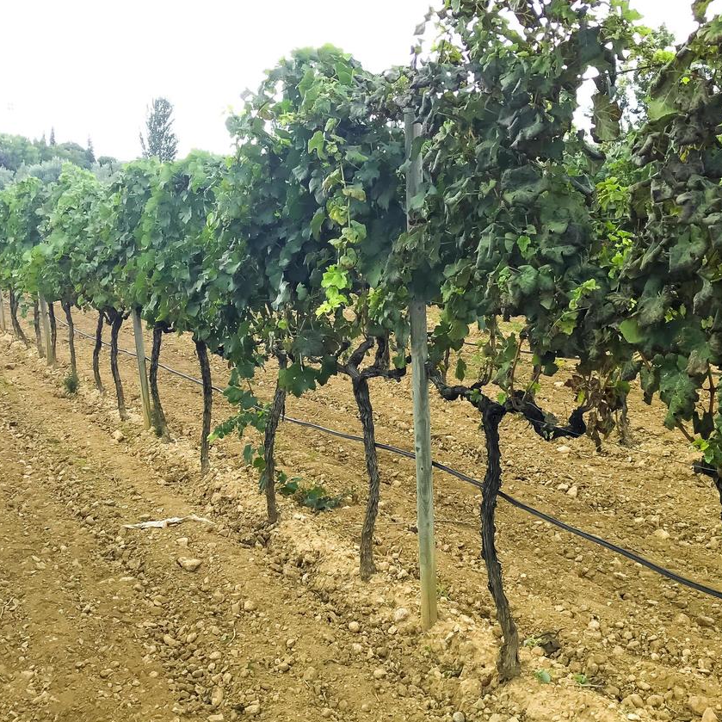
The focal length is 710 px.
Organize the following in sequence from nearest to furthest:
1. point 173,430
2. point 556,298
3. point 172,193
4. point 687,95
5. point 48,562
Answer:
1. point 687,95
2. point 556,298
3. point 48,562
4. point 172,193
5. point 173,430

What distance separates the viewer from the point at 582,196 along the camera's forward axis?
3.13 metres

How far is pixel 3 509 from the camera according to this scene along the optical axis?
640 cm

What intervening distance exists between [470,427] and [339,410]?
186 cm

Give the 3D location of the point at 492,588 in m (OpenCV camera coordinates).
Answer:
(0.68, 1.18, 3.65)

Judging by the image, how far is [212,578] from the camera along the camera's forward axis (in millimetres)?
5057

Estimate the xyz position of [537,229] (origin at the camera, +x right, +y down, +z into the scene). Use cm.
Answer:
(77, -57, 307)

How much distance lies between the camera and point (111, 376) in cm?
1220

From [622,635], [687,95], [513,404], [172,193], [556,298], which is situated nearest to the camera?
[687,95]

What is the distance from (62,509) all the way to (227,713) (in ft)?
11.1

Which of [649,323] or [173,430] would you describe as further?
[173,430]

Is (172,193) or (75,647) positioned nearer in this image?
(75,647)

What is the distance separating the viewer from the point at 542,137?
2993 mm

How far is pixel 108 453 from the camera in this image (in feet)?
26.2

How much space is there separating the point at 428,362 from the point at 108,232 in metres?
5.93

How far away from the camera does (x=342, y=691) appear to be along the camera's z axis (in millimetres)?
3818

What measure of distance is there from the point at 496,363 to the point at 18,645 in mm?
3362

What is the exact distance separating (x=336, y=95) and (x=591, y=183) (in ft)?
5.12

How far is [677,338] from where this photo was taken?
2.37 meters

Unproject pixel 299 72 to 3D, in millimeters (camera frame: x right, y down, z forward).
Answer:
(-387, -1831, 4504)

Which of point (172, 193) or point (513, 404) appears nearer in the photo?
point (513, 404)

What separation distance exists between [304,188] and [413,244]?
1.28 metres

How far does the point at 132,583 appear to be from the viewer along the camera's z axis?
201 inches
